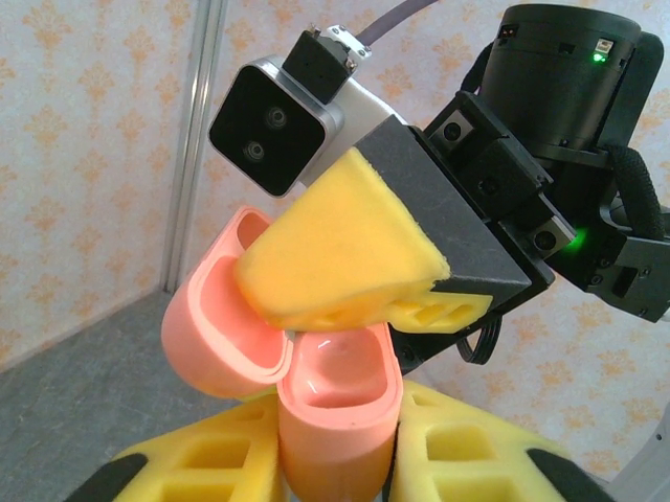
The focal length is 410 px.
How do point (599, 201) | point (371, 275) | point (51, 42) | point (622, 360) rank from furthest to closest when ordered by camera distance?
point (622, 360), point (51, 42), point (599, 201), point (371, 275)

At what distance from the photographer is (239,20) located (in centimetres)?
70.7

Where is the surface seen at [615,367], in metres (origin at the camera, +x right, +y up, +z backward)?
(0.471, -0.191, -0.673)

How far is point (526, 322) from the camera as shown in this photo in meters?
0.70

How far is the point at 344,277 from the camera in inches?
3.07

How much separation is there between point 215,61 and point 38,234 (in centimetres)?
41.1

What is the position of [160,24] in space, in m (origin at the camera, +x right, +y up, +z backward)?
(-0.263, 0.354, -0.634)

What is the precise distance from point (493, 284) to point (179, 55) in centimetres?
75.5

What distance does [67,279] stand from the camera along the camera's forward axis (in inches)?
25.84

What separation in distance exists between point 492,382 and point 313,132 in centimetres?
72.5

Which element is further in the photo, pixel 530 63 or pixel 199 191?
pixel 199 191

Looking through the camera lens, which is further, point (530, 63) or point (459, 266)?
point (530, 63)

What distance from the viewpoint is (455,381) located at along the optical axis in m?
0.77

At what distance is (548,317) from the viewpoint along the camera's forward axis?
68.4cm

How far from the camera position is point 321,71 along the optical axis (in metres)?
0.15

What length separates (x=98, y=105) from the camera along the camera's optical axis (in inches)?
23.15

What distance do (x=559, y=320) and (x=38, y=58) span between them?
832 millimetres
